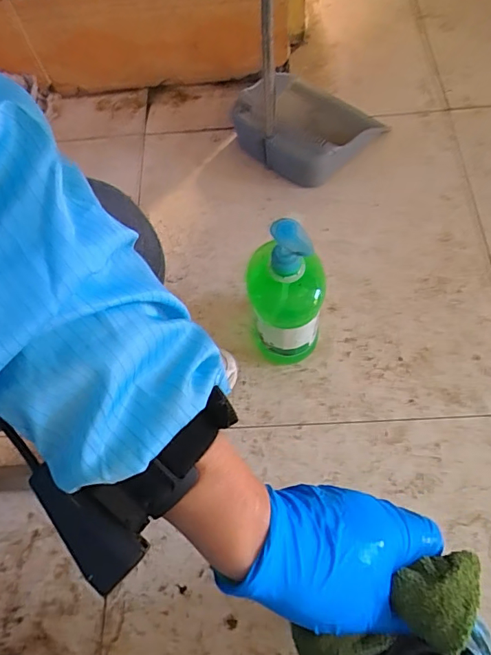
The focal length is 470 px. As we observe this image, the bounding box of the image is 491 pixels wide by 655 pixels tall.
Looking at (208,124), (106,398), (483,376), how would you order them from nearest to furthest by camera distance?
1. (106,398)
2. (483,376)
3. (208,124)

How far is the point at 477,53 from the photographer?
3.508 ft

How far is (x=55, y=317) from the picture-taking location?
186 mm

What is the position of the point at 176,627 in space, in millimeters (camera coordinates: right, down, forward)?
(-88, 382, 594)

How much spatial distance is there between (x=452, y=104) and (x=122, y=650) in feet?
3.803

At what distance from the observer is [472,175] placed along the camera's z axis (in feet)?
2.978

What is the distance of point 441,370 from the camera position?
72.0 cm

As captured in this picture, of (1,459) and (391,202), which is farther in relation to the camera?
(391,202)

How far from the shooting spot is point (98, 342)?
19.8 centimetres

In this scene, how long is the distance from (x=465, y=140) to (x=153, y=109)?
0.661 metres

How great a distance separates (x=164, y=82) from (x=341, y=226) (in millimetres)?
549

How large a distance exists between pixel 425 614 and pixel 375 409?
47.0 cm

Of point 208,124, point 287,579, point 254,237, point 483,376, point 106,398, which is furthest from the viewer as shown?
point 208,124

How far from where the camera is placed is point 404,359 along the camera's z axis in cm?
73.3

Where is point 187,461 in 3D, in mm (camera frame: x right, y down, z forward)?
(-27, 62, 216)

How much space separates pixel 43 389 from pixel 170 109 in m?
0.980

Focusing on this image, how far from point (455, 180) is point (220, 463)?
0.872 metres

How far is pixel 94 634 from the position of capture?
0.600 metres

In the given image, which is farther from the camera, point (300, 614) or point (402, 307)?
point (402, 307)

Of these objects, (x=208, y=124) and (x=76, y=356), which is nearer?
(x=76, y=356)

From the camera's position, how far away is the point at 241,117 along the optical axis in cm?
90.6

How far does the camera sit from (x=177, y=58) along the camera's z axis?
105.3cm

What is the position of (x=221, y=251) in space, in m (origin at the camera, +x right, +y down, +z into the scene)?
(-0.044, -0.138, 0.848)
